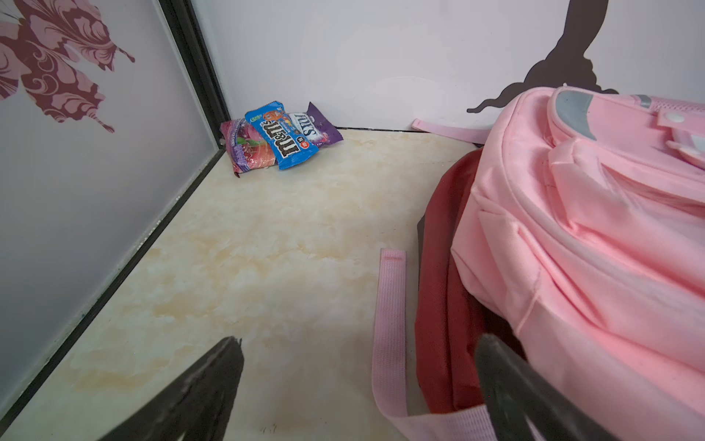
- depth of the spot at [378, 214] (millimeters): 299
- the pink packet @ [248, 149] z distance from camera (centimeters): 36
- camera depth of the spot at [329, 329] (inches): 8
